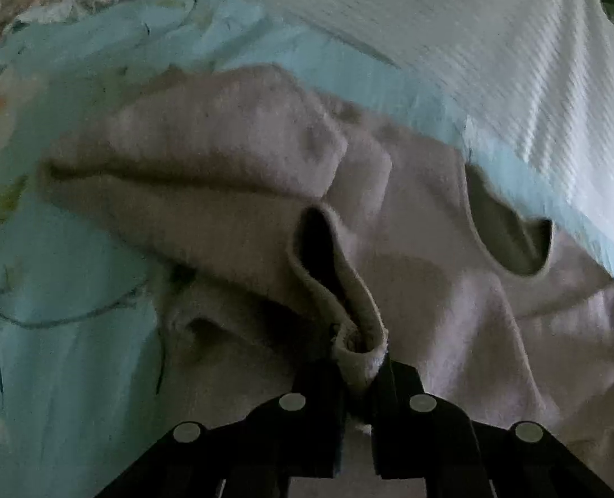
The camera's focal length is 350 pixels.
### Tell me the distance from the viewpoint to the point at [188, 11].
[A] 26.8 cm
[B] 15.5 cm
A

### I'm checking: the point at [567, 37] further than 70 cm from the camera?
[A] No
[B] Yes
A

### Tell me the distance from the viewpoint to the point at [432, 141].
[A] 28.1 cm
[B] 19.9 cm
A

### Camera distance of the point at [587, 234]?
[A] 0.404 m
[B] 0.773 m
A

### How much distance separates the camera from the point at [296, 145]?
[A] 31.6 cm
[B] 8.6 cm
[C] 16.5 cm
C

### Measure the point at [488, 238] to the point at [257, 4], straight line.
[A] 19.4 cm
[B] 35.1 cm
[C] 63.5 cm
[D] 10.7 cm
B

